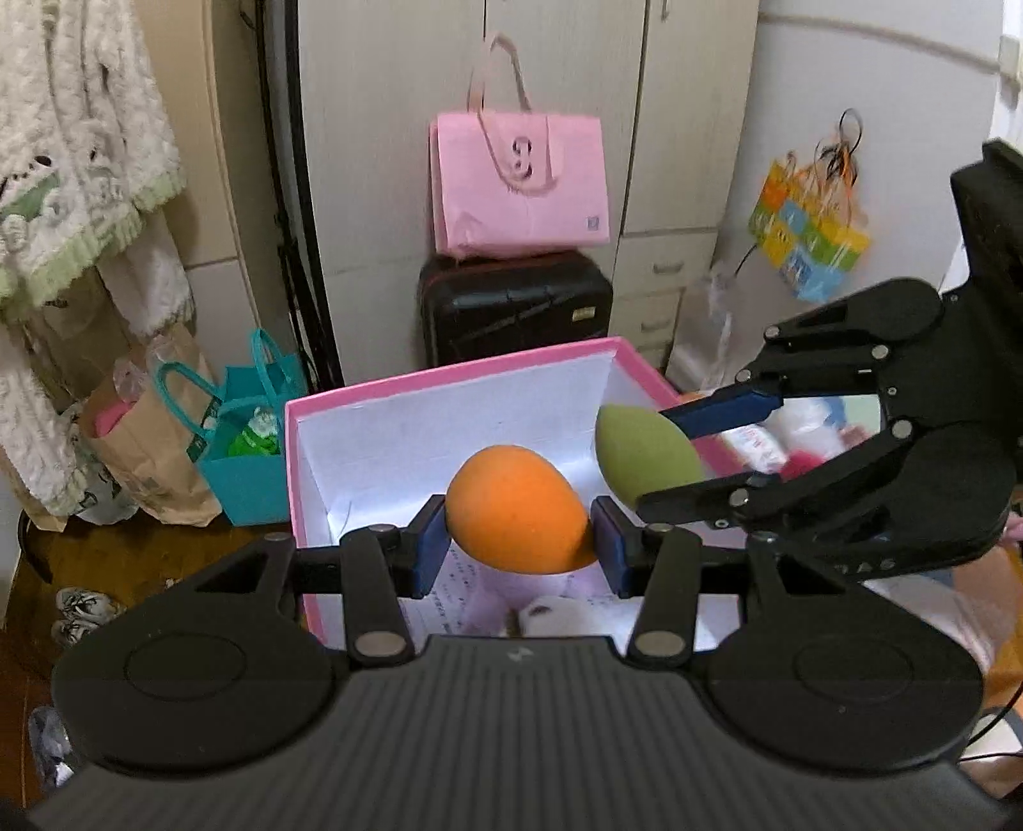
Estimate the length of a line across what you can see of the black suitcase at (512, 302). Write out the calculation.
Actual size ~ 36.9 cm
Endpoints: (419, 313), (613, 292)
Apparent size = sqrt((613 - 419)**2 + (313 - 292)**2) = 195 px
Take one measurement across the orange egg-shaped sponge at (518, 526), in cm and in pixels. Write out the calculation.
Actual size ~ 3.9 cm
Endpoints: (508, 445), (525, 575)
Apparent size = sqrt((525 - 508)**2 + (575 - 445)**2) = 131 px
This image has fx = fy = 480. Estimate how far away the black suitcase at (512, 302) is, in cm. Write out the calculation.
Depth = focal length * actual size / apparent size = 480 * 36.9 / 195 = 90.8 cm
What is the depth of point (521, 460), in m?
0.139
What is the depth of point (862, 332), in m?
0.154
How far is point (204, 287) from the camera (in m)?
0.885
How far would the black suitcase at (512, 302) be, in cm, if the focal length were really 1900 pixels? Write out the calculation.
Depth = focal length * actual size / apparent size = 1900 * 36.9 / 195 = 359.5 cm
